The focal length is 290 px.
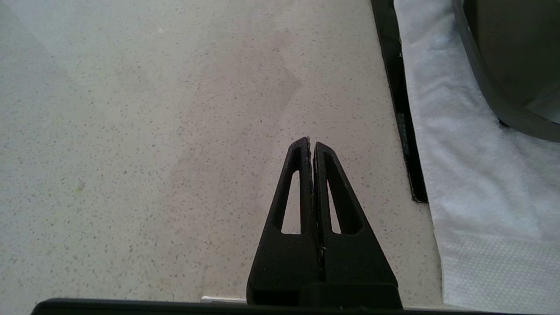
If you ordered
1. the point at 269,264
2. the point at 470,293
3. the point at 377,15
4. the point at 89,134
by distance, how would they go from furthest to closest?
the point at 377,15
the point at 89,134
the point at 470,293
the point at 269,264

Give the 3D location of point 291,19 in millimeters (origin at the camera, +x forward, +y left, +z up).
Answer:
(466, -19, 235)

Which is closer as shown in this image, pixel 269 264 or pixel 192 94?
pixel 269 264

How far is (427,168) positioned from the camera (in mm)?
311

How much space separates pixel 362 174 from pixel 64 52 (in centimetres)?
46.2

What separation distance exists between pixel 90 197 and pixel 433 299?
1.170 ft

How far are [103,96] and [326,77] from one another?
0.301 meters

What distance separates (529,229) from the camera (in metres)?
0.272

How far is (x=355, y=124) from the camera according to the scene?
1.156 feet

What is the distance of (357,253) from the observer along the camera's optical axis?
7.8 cm

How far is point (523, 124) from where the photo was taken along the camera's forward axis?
29.4cm

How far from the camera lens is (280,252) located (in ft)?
0.257

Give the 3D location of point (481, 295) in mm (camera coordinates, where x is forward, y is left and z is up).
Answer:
(250, -180, -119)

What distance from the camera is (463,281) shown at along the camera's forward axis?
257 mm

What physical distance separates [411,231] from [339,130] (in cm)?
13.9

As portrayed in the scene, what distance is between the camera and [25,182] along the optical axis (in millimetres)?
311
